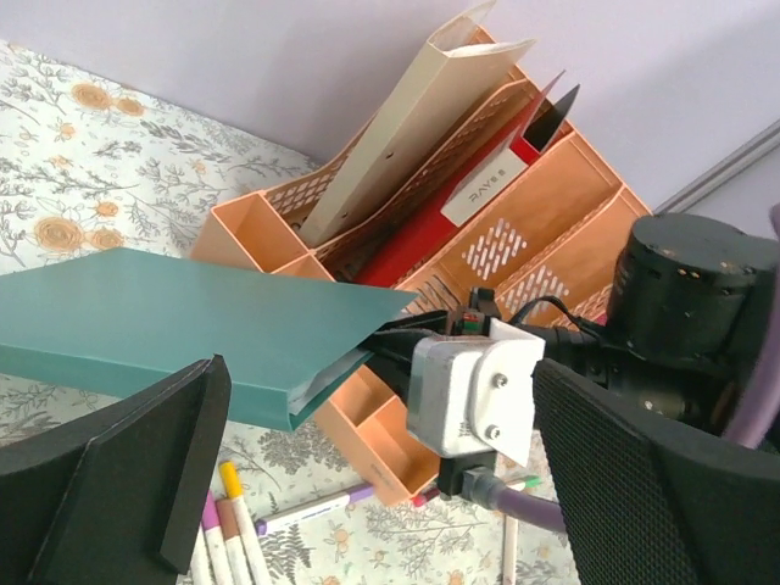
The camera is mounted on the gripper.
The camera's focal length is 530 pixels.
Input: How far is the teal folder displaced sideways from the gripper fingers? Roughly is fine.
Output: 5 centimeters left
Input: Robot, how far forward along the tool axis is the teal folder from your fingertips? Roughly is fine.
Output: 12 centimeters
